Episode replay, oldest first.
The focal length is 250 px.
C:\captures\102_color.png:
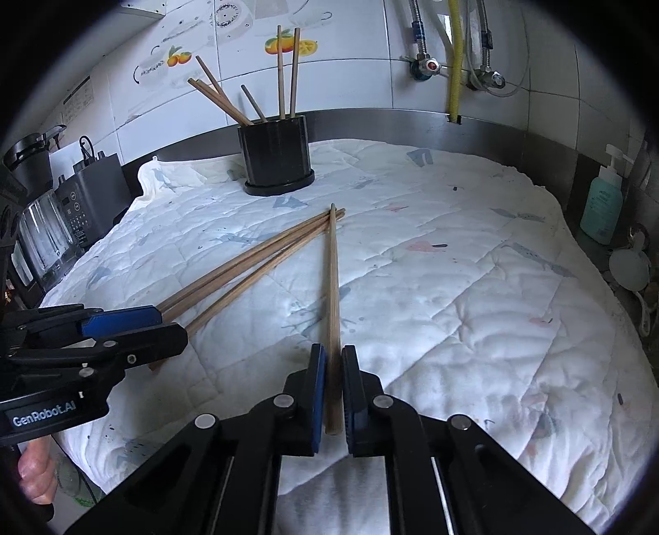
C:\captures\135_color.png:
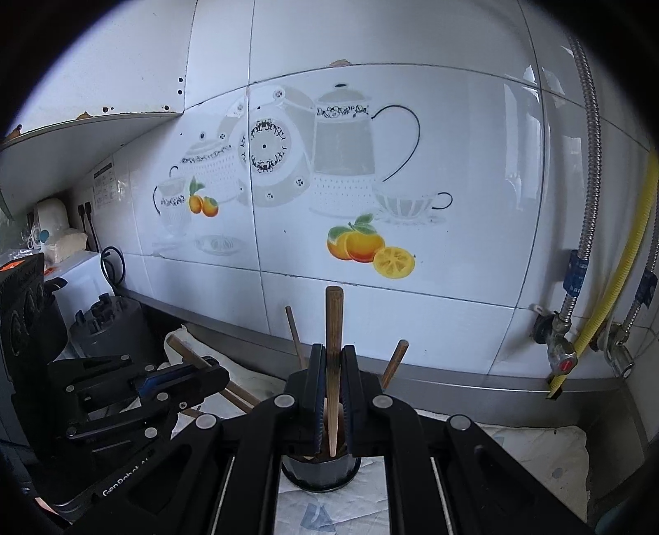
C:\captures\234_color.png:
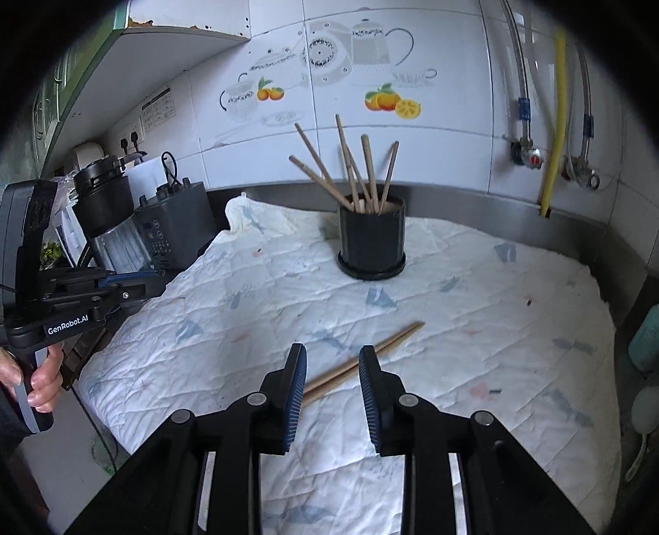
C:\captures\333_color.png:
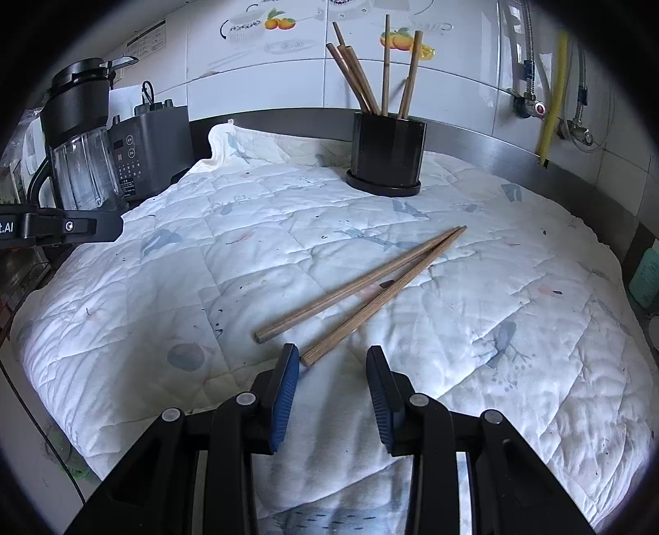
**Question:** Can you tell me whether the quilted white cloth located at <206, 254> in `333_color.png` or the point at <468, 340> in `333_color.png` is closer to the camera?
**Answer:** The point at <468, 340> in `333_color.png`

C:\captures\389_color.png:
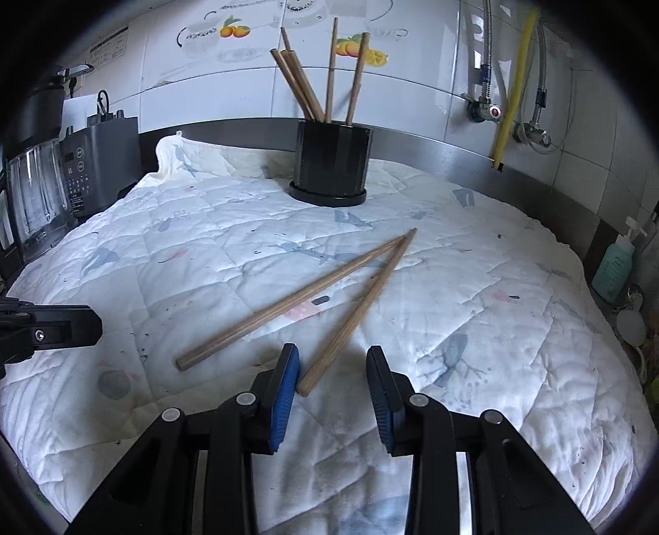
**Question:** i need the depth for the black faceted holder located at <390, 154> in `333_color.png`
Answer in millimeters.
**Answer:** Around 292 mm

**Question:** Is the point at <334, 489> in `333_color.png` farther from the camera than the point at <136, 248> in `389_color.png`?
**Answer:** No

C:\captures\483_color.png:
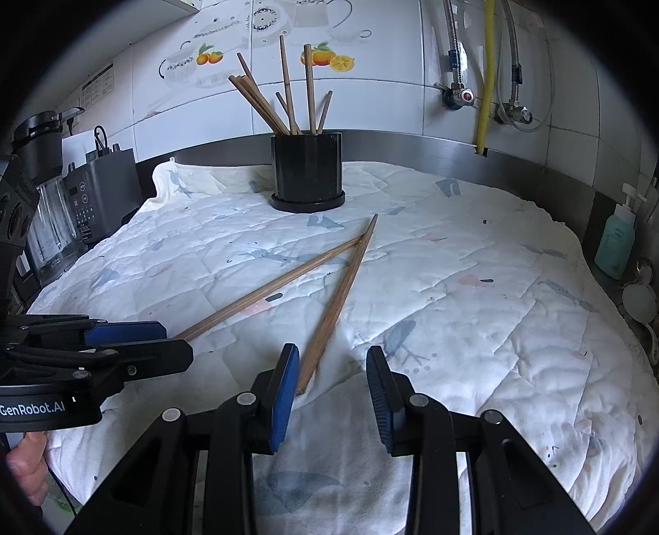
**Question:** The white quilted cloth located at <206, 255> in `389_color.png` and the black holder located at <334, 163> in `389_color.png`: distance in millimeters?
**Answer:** Around 196 mm

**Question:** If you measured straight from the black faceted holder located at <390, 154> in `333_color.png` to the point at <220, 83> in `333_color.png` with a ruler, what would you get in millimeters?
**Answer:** Around 421 mm

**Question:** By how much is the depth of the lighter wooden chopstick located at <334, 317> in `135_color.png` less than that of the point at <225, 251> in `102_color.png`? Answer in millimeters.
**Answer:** 123 mm

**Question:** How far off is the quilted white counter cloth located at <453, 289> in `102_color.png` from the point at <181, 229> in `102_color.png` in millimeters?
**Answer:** Around 327 mm

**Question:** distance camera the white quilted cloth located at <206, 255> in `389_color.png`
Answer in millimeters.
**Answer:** Around 197 mm

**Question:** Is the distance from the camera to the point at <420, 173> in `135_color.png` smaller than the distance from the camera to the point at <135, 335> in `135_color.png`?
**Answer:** Yes

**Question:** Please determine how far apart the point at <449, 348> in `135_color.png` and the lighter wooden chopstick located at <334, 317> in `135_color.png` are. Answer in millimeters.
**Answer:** Around 249 mm

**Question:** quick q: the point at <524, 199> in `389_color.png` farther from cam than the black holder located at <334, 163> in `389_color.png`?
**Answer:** Yes

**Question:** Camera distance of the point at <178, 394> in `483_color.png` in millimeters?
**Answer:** Around 112 mm

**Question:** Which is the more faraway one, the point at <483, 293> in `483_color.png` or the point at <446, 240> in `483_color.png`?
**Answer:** The point at <446, 240> in `483_color.png`

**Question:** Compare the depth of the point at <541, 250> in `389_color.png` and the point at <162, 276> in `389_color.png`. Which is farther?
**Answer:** The point at <541, 250> in `389_color.png`

